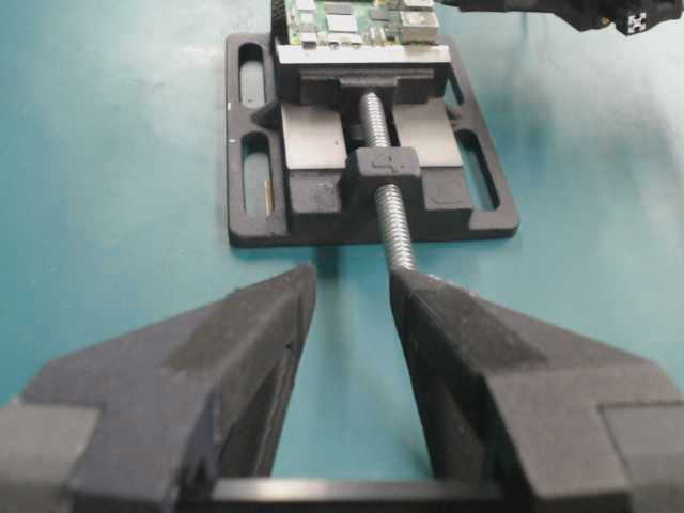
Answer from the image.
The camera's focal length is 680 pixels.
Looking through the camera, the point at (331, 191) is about 0.37 m away.
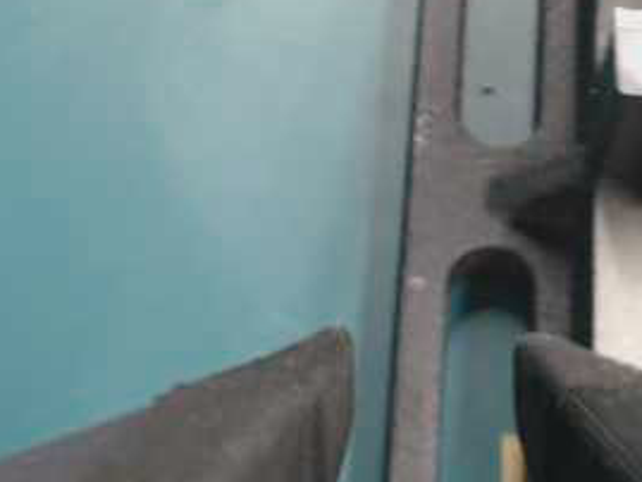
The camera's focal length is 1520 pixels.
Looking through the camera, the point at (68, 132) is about 0.31 m away.
